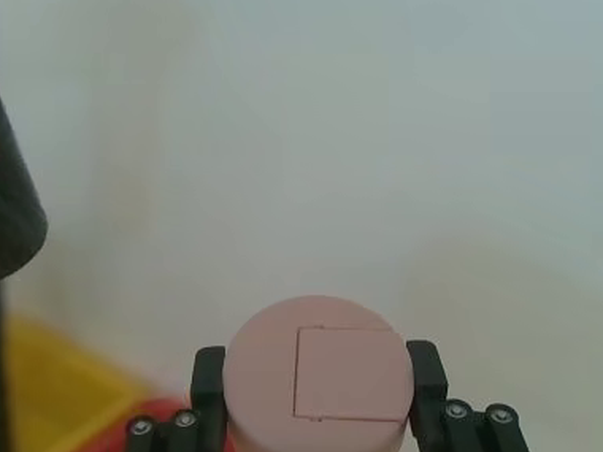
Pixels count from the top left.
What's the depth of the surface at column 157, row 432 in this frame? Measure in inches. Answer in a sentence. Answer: Seen from the camera, the surface at column 157, row 432 lies at a depth of 5.7 in.
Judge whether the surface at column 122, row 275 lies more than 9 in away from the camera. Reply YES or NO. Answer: YES
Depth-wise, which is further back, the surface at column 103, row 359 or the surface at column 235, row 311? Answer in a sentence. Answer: Between the surface at column 103, row 359 and the surface at column 235, row 311, the more distant from the lens is the surface at column 103, row 359.
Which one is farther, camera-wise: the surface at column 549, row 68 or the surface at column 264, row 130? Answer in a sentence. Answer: Between the surface at column 549, row 68 and the surface at column 264, row 130, the more distant from the lens is the surface at column 264, row 130.
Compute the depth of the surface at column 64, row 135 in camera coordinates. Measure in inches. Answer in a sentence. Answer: The surface at column 64, row 135 has a depth from the camera of 16.1 in.
